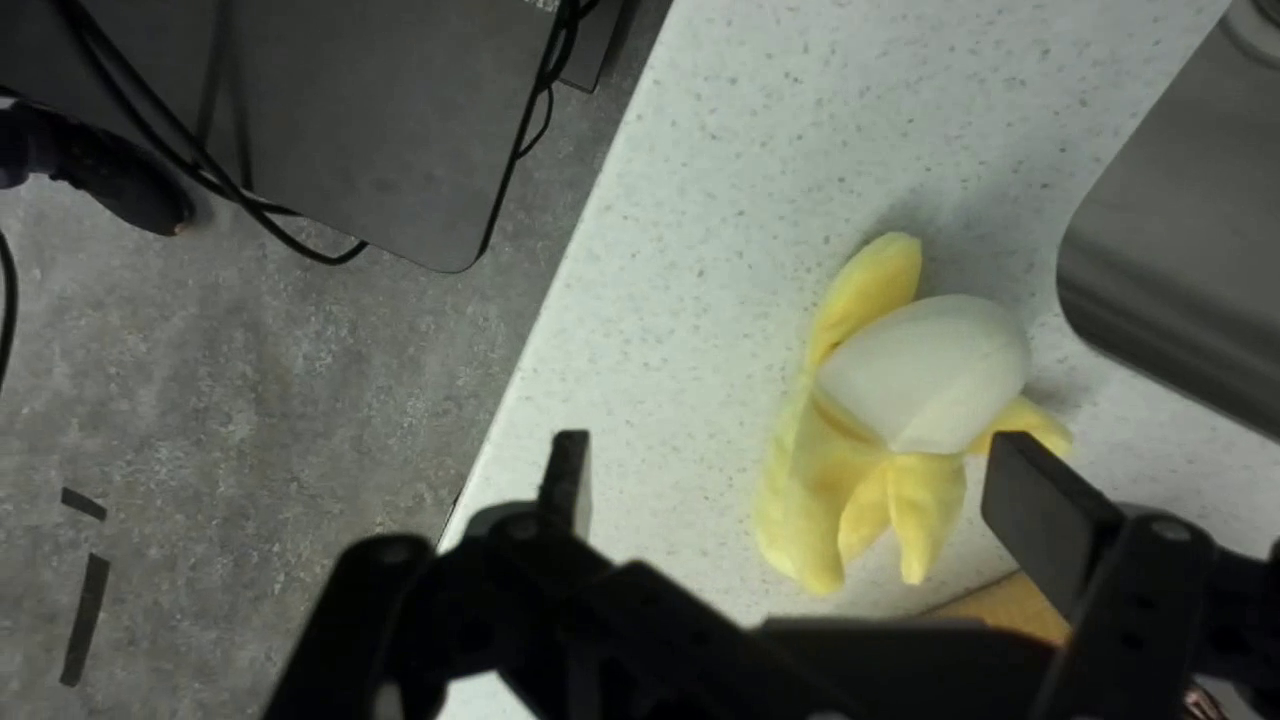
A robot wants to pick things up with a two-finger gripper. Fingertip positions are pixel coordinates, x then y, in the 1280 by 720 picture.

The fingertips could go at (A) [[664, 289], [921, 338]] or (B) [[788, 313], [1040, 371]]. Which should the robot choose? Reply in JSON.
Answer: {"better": "B", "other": "finger_hits_object"}

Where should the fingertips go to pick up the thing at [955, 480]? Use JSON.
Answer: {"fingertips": [[763, 460], [984, 497]]}

